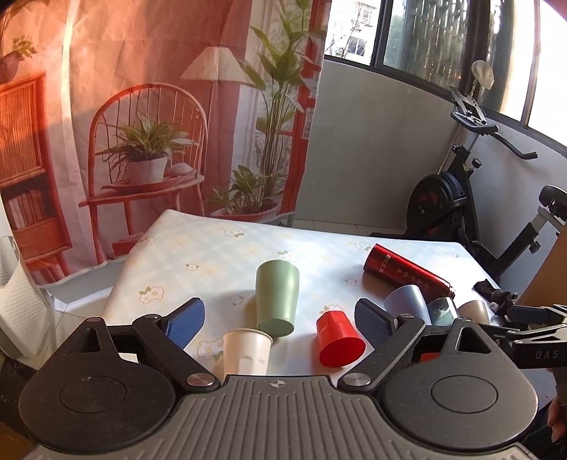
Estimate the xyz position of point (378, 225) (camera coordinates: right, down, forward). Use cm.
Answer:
(66.1, -9.6, 167.9)

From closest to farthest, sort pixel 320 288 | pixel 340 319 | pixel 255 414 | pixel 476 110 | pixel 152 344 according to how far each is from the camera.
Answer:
pixel 255 414 → pixel 152 344 → pixel 340 319 → pixel 320 288 → pixel 476 110

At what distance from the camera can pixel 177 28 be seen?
1.754ft

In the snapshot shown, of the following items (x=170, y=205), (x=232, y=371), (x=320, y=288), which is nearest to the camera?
(x=232, y=371)

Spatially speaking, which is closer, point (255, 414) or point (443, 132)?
point (255, 414)

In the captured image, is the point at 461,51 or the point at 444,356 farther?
the point at 461,51

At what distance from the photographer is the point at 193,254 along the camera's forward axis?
0.49 metres

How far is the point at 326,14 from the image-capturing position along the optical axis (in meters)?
0.77

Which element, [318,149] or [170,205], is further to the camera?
[318,149]

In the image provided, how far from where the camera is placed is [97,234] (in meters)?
0.73

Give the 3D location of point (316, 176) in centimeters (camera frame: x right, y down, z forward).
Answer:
(21.1, -36.5, 148.3)

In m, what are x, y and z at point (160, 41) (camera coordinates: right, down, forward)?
(-0.335, -0.561, 0.533)

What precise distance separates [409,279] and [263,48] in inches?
33.26

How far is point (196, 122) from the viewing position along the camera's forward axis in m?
0.77

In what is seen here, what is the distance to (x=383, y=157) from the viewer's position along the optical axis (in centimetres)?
142.2

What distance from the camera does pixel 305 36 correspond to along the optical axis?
2.604 feet

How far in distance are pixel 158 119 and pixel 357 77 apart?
1.03 metres

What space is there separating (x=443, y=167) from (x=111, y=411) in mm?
1788

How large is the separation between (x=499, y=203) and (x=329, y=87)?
3.581ft

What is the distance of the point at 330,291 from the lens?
463 millimetres

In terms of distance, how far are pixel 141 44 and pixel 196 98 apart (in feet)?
0.86

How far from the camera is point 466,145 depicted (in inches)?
39.74

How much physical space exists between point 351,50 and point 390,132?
53.7 centimetres
